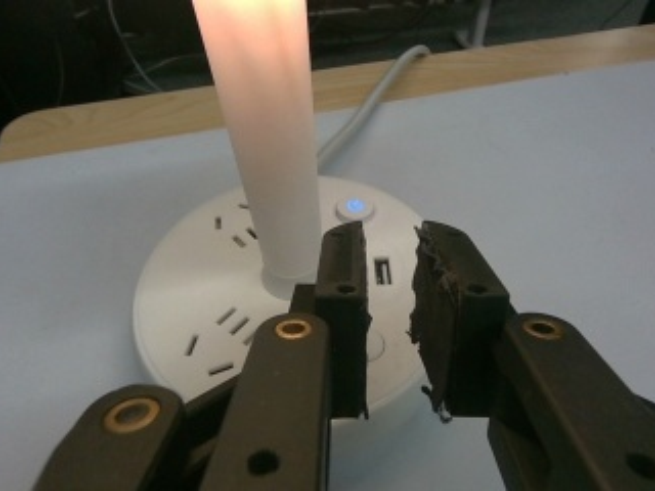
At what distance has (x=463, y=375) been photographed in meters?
0.079

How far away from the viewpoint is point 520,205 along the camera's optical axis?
22.7cm

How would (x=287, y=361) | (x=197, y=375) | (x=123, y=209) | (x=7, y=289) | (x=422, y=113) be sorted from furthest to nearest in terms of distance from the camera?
(x=422, y=113)
(x=123, y=209)
(x=7, y=289)
(x=197, y=375)
(x=287, y=361)

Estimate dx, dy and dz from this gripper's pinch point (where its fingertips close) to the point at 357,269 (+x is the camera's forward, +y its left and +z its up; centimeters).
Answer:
(-2.5, 1.0, 0.3)

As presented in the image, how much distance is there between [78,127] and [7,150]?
4.7cm

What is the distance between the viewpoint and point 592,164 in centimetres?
24.7

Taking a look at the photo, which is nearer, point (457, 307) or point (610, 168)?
point (457, 307)

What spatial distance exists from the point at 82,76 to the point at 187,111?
123.9 centimetres

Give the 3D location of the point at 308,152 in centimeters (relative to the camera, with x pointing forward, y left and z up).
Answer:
(12.0, 0.5, 2.5)

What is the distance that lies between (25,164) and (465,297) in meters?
0.285

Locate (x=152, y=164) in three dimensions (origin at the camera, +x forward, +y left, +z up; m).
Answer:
(0.263, 0.101, 0.047)

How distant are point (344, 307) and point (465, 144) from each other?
0.709 ft

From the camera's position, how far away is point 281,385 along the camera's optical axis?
0.061m

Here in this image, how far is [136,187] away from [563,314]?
0.736 ft

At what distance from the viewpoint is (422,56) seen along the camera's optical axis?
1.238ft

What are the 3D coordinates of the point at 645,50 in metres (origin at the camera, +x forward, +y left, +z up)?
(0.372, -0.279, 0.172)

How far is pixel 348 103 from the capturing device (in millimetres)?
332

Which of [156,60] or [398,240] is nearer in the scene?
[398,240]

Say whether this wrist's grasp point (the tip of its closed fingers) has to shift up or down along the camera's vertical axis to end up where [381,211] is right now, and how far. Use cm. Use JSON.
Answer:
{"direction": "up", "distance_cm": 2.2}

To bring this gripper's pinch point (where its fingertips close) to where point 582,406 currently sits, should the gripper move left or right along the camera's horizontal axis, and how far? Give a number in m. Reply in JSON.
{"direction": "right", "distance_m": 0.016}

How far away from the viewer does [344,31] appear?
1868 mm

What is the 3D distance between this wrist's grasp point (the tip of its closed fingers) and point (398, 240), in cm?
6.4

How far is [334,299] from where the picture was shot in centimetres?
7.8

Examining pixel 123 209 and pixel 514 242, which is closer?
pixel 514 242

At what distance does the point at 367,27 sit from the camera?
187.2cm

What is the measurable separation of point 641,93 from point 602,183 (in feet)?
0.381

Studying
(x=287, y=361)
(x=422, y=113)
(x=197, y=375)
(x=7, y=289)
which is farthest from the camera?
(x=422, y=113)
